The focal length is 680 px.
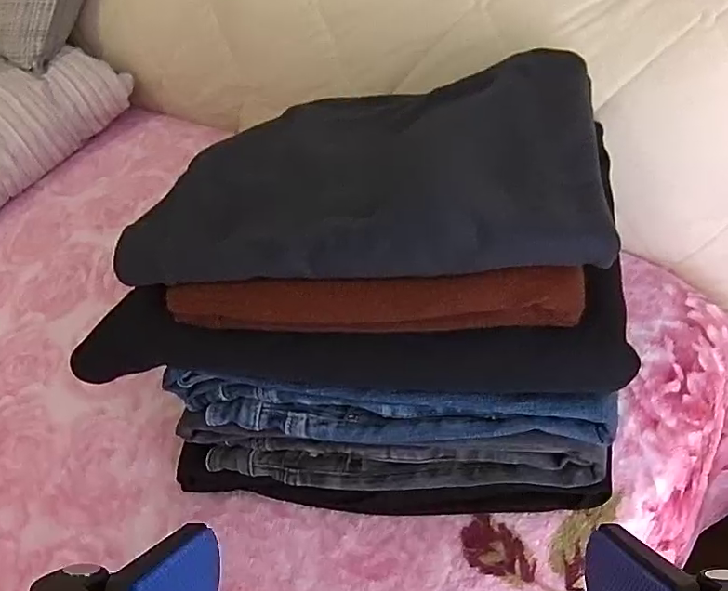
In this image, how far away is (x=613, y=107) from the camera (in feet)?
1.717

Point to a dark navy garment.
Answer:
[394, 195]

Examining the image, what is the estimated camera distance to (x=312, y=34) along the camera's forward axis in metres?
0.702

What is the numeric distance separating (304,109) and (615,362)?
286 millimetres

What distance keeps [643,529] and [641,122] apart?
32.2 centimetres

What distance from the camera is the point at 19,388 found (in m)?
0.653

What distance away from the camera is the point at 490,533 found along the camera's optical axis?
0.394 metres

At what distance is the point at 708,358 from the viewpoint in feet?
1.552

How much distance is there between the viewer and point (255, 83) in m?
0.796

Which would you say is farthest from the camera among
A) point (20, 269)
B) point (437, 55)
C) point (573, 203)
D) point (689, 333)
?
point (20, 269)

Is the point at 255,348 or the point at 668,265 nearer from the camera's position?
the point at 255,348

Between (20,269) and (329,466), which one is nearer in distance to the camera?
(329,466)

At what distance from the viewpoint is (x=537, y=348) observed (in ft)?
1.180

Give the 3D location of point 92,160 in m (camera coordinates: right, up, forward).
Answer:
(-0.422, 0.220, 0.995)

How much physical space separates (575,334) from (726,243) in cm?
26.0

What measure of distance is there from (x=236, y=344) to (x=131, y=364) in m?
0.073

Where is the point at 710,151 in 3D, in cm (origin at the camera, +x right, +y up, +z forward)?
(27.9, 12.5, 49.8)

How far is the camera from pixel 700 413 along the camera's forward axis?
17.47 inches
